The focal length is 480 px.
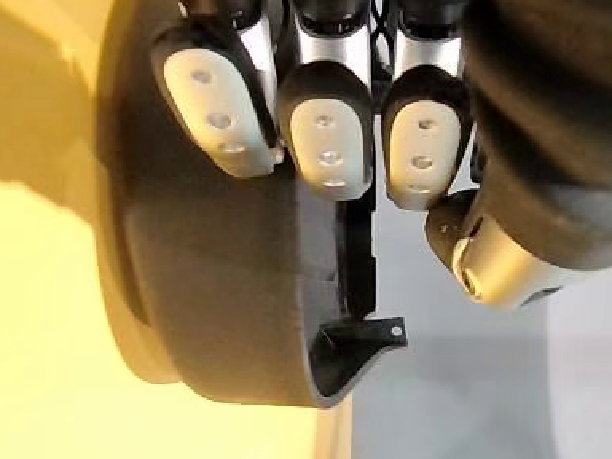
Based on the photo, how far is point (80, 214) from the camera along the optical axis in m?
0.14

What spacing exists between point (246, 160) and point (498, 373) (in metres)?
0.71

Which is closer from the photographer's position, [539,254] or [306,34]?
[539,254]

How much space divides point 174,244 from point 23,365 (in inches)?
1.78

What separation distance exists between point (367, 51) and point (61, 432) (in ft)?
0.41

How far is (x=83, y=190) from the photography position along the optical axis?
14.3cm

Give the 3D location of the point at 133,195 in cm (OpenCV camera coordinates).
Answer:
(-4.9, -1.0, 15.1)

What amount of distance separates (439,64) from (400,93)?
0.036ft

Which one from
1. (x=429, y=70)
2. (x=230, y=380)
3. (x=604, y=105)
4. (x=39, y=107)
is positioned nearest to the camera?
(x=604, y=105)

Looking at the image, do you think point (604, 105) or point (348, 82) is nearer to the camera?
point (604, 105)

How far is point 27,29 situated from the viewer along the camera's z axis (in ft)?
0.41

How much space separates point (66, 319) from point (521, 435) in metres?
0.73

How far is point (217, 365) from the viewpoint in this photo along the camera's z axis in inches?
6.55

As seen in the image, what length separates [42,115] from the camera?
12.9 cm

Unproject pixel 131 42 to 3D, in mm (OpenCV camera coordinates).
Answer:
(-49, -54, 149)

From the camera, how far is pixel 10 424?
0.12 metres

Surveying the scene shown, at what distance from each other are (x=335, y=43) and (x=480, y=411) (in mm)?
740

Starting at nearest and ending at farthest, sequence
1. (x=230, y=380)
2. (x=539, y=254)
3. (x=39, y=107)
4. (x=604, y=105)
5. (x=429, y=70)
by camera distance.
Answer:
(x=604, y=105)
(x=539, y=254)
(x=429, y=70)
(x=39, y=107)
(x=230, y=380)

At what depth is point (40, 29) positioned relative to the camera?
5.01 inches

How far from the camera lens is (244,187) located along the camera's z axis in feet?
0.47

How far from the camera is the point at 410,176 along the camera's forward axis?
11.4cm

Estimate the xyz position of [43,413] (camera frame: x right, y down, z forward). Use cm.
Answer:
(-6.4, 4.6, 13.5)

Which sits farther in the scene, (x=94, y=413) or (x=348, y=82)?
(x=94, y=413)
